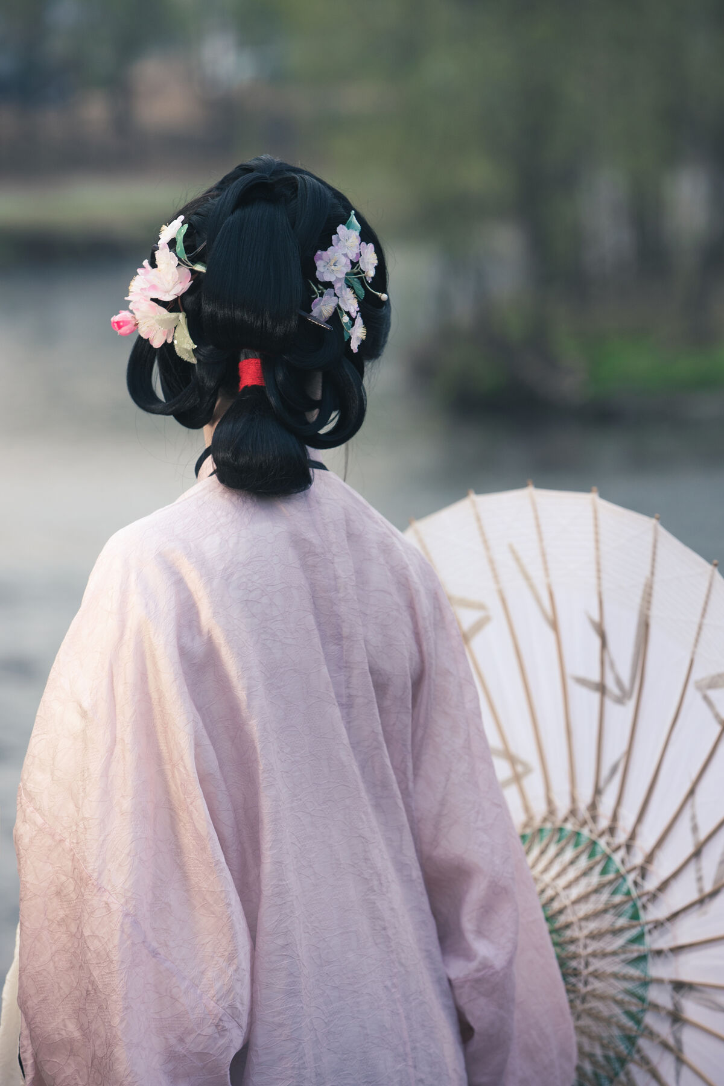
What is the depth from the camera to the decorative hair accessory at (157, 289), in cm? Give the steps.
Edge pixels: (182, 214), (183, 359)
Real span across the line of sight ≈ 13.0 cm
Span in the image = sqrt((183 - 182)^2 + (359 - 214)^2) = 145 px
Focal length ≈ 4270 px
Depth = focal length * real span / span in the image = 4270 * 13.0 / 145 = 382.8 cm
